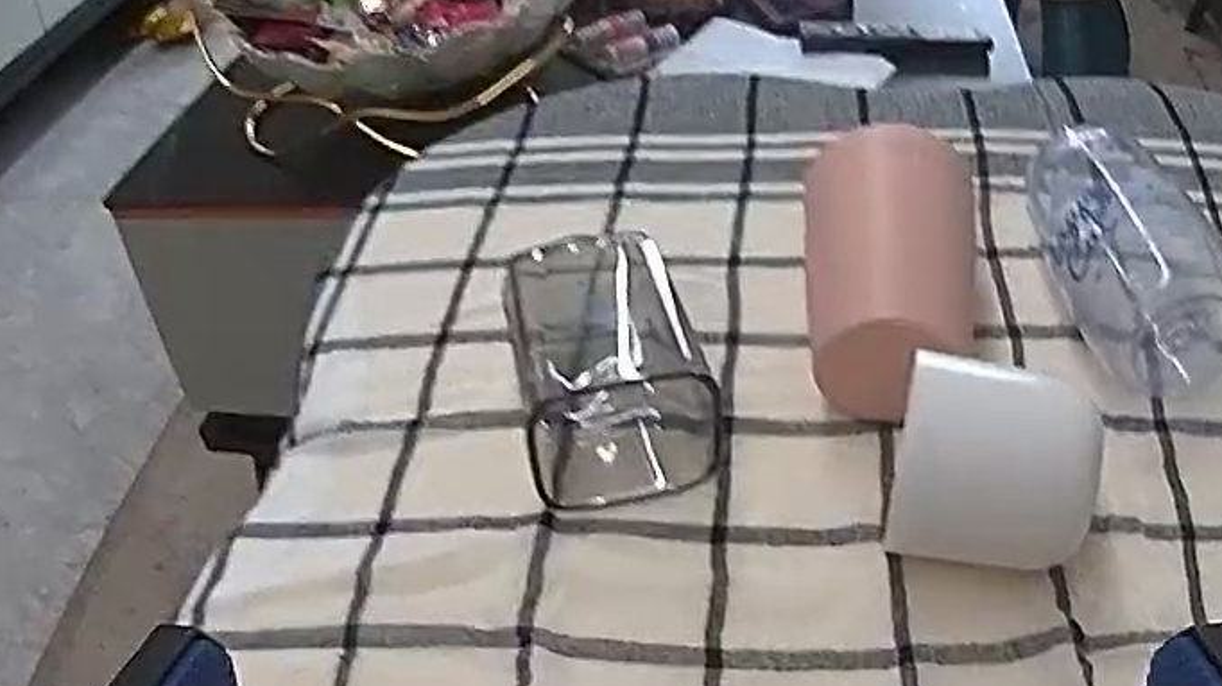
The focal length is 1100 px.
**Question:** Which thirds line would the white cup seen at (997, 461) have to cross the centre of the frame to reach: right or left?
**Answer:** left

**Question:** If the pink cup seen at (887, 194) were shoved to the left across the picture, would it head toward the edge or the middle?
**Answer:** the middle

